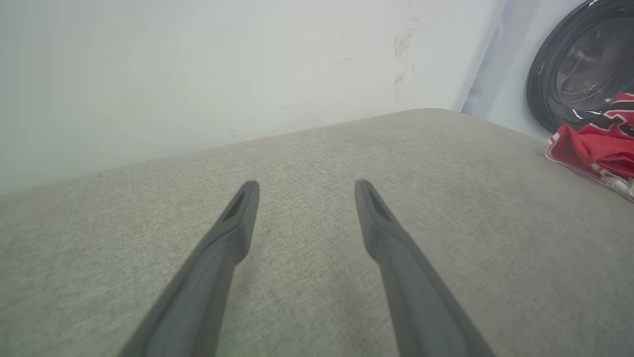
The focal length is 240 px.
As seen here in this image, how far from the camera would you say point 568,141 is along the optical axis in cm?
29.9

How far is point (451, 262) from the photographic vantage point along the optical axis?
15.4 cm

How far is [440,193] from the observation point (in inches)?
8.65

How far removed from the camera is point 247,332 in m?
0.109

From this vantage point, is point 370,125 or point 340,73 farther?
point 340,73

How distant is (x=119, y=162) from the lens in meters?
0.358

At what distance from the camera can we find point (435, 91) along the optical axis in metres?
0.793

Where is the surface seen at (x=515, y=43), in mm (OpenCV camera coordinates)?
(666, -418, 785)

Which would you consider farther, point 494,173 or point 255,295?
point 494,173

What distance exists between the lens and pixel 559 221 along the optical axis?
20.1 centimetres

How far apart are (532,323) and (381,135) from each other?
0.248 metres

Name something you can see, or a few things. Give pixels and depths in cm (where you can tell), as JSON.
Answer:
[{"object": "white wall", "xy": [223, 69], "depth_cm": 39.0}, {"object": "garment", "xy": [594, 149]}, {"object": "dark round door", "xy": [579, 64]}]

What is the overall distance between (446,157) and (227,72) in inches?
13.72

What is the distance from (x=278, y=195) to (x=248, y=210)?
0.379 ft

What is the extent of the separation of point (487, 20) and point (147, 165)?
40.42 inches

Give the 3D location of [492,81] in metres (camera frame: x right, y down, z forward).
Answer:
(0.653, -0.321, 0.881)

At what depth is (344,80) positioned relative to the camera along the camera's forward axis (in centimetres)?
55.0

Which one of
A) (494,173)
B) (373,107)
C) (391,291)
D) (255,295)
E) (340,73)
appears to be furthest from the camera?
(373,107)
